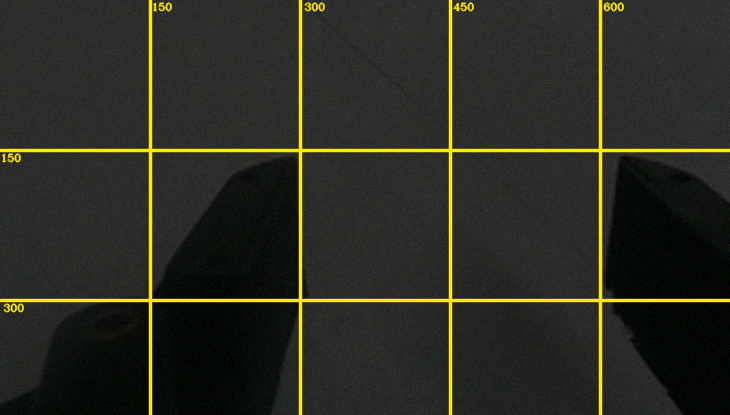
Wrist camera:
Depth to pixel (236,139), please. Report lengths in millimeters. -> 162
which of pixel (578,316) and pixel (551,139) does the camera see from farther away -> pixel (551,139)
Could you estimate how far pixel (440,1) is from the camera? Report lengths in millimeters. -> 177
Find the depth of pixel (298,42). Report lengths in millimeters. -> 174
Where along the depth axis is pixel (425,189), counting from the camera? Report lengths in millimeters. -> 151
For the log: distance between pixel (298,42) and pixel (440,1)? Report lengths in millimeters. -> 42
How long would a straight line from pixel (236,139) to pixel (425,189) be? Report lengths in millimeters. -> 49
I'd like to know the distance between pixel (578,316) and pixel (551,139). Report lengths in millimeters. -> 44
